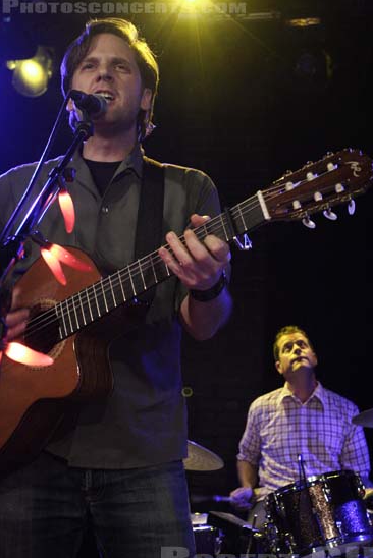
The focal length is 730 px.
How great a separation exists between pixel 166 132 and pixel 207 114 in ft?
1.43

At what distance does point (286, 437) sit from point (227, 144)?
2814 mm

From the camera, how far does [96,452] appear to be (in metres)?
2.28

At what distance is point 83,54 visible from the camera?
291 centimetres

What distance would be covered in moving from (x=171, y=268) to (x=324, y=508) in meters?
2.90

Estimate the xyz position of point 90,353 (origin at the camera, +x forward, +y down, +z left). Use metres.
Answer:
(2.35, 0.24, 0.31)

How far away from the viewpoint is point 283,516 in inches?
181

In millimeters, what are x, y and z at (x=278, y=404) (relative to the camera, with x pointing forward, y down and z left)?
(6344, 1094, -802)

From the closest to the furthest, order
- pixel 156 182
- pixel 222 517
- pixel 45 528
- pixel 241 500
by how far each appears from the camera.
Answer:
pixel 45 528 < pixel 156 182 < pixel 222 517 < pixel 241 500

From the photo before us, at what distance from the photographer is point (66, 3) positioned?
6.26m

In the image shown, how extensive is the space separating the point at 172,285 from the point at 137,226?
0.82ft

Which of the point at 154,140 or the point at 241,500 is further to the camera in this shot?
the point at 154,140

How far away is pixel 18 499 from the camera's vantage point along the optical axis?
2.28 m

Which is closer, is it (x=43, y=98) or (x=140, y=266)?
(x=140, y=266)

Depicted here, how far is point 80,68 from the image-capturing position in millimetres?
2896

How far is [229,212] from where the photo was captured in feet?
7.31

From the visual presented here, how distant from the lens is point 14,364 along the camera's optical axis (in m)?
2.41

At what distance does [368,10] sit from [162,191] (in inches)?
180

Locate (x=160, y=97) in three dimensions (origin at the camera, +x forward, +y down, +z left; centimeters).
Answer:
(707, -175, 25)

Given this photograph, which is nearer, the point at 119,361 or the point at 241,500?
the point at 119,361

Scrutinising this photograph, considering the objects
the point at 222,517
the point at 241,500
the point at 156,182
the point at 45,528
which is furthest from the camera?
the point at 241,500

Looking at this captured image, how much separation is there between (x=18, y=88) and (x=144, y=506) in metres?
5.36

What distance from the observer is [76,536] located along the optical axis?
2.30 m
